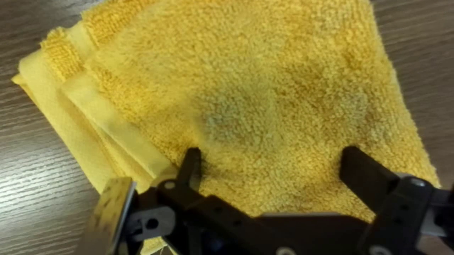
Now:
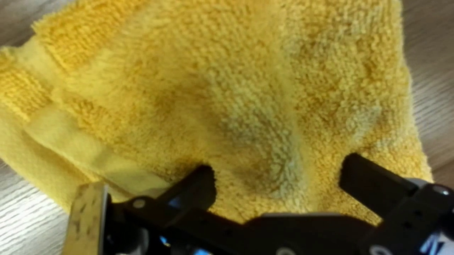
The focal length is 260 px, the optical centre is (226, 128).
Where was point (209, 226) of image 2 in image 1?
on the gripper
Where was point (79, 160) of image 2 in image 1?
moved
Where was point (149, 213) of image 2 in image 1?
on the gripper
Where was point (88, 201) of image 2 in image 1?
on the gripper
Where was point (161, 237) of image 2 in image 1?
on the gripper
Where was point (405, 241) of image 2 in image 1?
on the gripper
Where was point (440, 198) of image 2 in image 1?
on the gripper
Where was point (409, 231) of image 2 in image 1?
on the gripper
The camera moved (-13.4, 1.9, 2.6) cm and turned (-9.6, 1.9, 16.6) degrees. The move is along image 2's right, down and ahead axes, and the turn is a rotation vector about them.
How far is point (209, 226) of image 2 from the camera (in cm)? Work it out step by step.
Same point in image 1: it moves with the camera, so can't triangulate
Depth by eye ≈ 8.3 cm
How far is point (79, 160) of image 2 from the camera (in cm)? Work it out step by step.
Same point in image 1: it moved, so can't triangulate
Depth by eye ≈ 12.4 cm
